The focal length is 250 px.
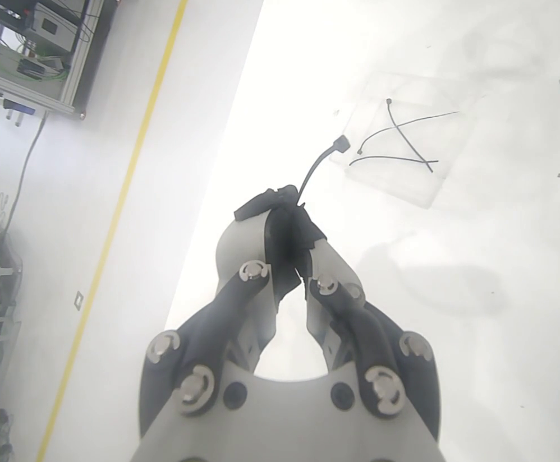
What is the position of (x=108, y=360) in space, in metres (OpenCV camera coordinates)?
(-1.141, 0.860, 1.799)

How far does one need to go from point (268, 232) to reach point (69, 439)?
9.073 feet

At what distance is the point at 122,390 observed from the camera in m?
1.671

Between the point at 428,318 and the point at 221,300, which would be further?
the point at 428,318

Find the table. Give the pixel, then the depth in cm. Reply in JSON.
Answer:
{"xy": [507, 344], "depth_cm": 18.5}

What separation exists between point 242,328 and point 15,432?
12.338 ft

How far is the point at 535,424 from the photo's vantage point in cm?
17.3

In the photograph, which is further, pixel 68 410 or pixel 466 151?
pixel 68 410

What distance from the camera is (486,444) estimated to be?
0.187 metres

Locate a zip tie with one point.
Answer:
(321, 162)

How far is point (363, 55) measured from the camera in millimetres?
276

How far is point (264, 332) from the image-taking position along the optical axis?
0.096 metres

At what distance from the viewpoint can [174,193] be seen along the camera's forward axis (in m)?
1.615

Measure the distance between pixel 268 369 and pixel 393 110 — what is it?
0.323 meters

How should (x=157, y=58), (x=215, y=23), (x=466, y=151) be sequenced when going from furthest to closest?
(x=157, y=58), (x=215, y=23), (x=466, y=151)

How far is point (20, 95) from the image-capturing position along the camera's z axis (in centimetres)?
216.2

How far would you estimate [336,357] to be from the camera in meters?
0.082

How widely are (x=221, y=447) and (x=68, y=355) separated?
2788 mm

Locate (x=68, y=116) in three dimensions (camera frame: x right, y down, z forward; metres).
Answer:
(-2.235, -1.236, 2.722)
